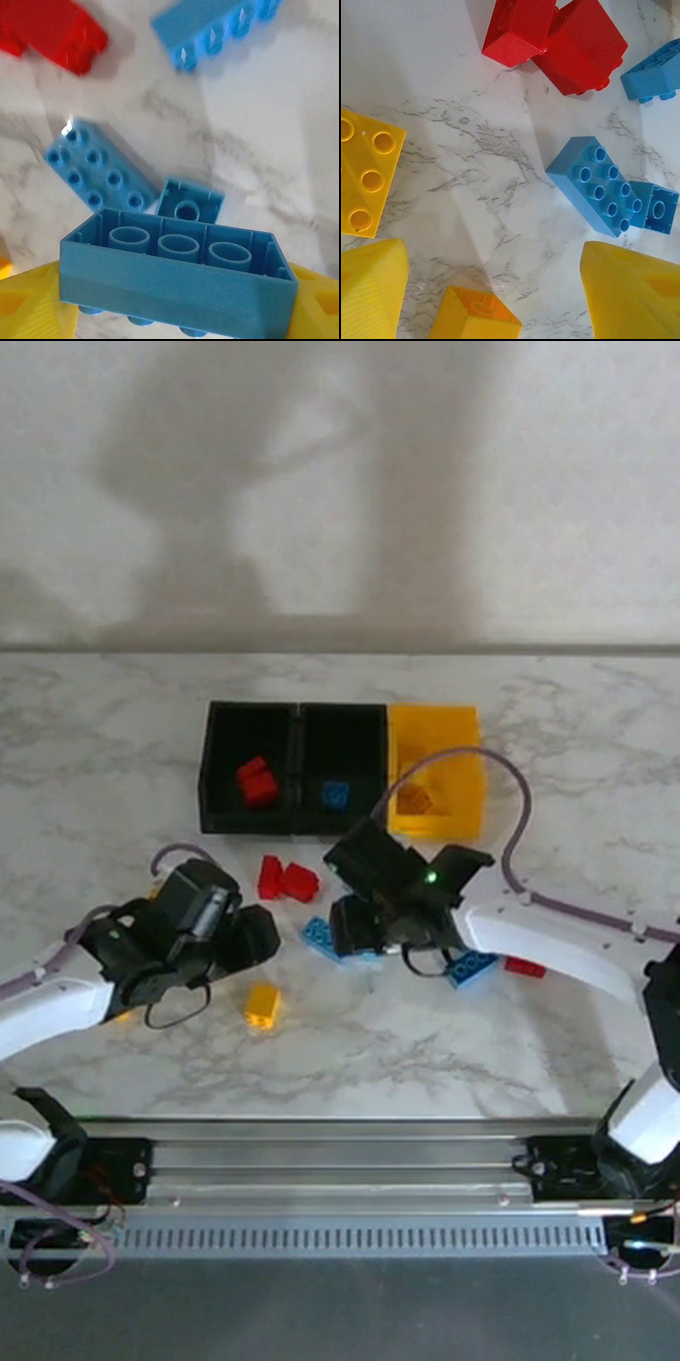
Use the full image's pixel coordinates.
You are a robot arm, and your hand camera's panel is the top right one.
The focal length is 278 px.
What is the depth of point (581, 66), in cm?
14.4
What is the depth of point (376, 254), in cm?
7.9
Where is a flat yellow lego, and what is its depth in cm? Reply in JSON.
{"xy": [345, 169], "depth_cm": 10.7}
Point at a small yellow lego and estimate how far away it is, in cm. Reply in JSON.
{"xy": [475, 317], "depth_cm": 12.5}
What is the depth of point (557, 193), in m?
0.179
